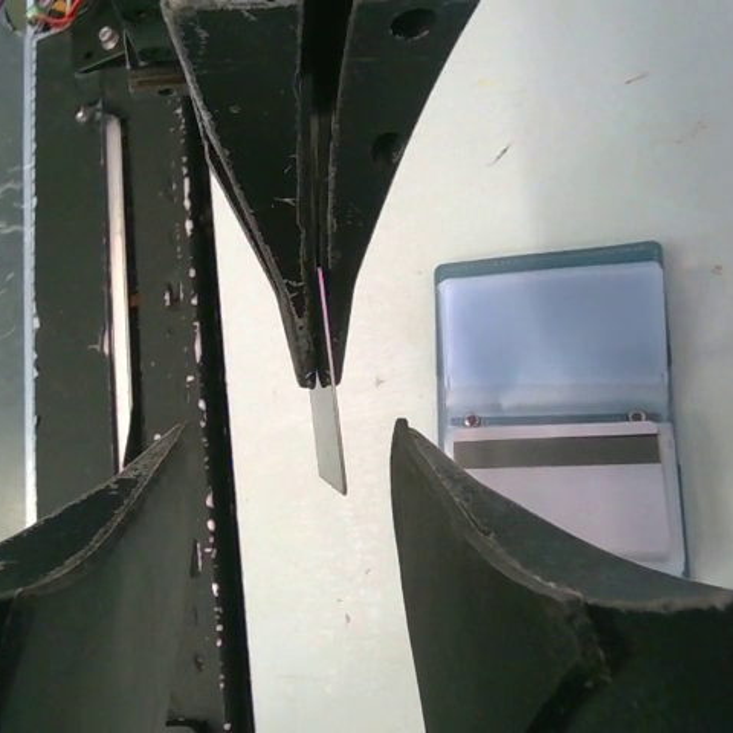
Do you know how far the fingertips are from the card holder at pixel (558,431)?
Options: 182 millimeters | 103 millimeters | 58 millimeters
182 millimeters

